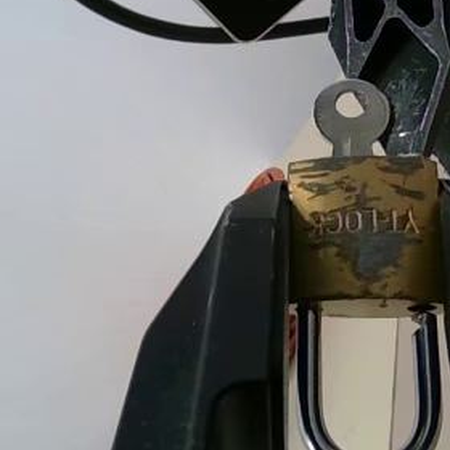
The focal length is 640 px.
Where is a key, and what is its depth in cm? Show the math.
Pixel: (352, 116)
Edge pixels: (314, 118), (389, 118)
Apparent size = 389 - 314 = 75 px
Real size ≈ 1.2 cm
Depth = focal length · real size / apparent size = 640 · 1.2 / 75 = 10.2 cm
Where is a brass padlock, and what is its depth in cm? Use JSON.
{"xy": [367, 241], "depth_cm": 9.1}
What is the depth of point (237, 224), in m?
0.081
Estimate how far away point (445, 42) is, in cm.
10.4
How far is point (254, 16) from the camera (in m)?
0.203
